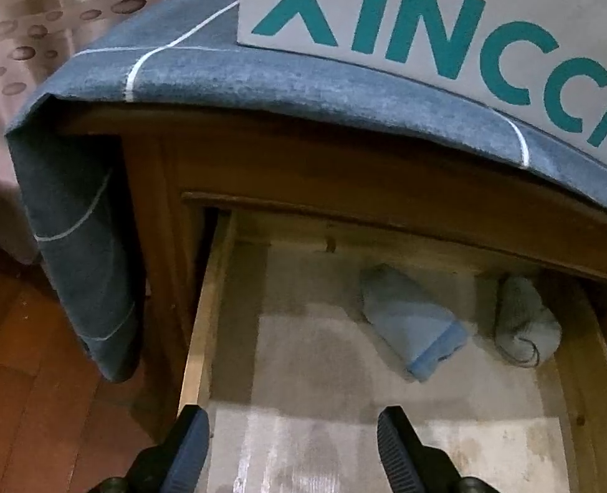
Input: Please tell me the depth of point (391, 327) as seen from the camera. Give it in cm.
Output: about 30 cm
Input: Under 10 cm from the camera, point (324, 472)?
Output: no
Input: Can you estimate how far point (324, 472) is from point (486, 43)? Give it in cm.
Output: about 27 cm
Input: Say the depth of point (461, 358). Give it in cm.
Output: about 32 cm
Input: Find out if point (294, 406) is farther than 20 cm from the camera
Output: yes
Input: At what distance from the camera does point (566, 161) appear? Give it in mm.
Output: about 120 mm
